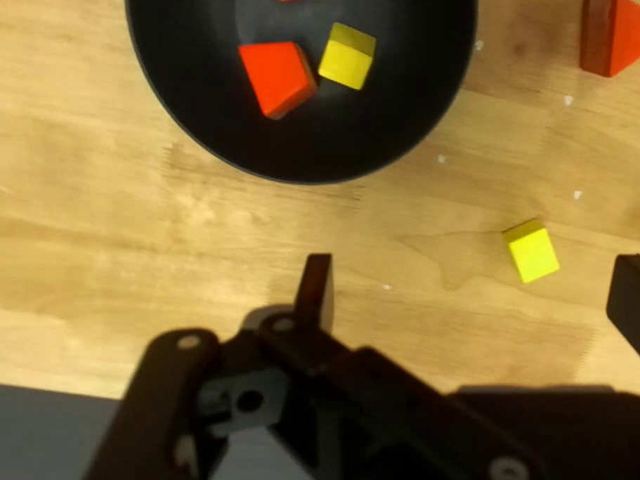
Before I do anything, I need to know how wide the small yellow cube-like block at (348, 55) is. roughly 0.028 m
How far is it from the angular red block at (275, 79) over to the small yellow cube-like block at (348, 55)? roughly 0.048 m
